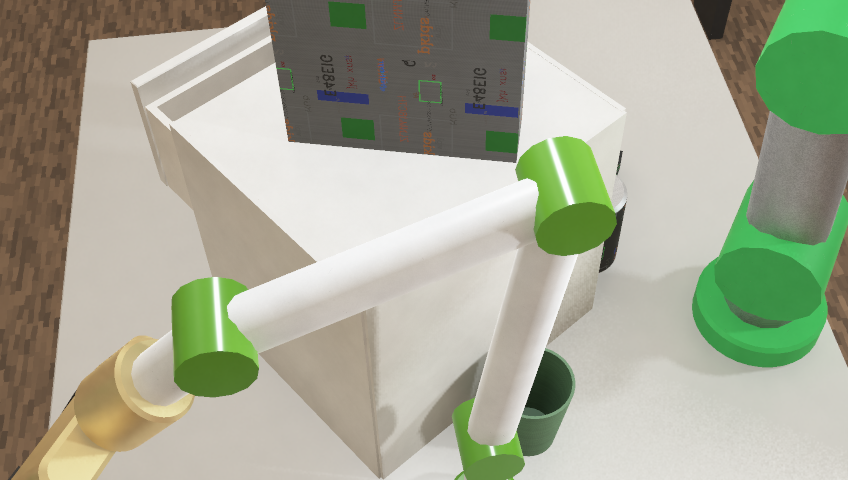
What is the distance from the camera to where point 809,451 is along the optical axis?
1110 millimetres

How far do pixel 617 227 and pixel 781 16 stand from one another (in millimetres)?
354

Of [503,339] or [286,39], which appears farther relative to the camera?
[286,39]

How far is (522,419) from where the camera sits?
103.4 centimetres

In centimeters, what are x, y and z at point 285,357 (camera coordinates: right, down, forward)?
(-14.1, 12.0, 111.9)

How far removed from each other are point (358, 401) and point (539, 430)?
0.592 ft

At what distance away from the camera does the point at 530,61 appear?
103.0 centimetres

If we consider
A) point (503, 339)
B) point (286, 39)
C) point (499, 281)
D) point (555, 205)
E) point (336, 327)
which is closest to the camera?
point (555, 205)

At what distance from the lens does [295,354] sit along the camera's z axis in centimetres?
108.4

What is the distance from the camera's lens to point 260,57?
111.0cm

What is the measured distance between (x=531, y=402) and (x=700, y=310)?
0.700 ft

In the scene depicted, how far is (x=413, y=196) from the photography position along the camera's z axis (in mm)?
928

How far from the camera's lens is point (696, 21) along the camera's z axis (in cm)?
152.5

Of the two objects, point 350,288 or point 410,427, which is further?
point 410,427

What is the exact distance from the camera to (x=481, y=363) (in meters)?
1.10

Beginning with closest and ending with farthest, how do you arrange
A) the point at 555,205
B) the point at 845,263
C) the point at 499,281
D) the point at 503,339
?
the point at 555,205 < the point at 503,339 < the point at 499,281 < the point at 845,263

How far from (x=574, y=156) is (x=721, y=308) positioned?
53.9 cm

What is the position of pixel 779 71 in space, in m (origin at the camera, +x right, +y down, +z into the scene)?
(0.289, -0.137, 0.892)

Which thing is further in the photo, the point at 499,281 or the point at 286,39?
the point at 499,281

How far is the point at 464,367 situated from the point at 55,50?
1.81 meters

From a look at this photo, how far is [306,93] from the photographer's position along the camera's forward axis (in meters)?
0.92

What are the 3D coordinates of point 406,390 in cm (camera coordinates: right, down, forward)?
(-1.6, 13.9, 101.2)

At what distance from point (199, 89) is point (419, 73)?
0.954ft
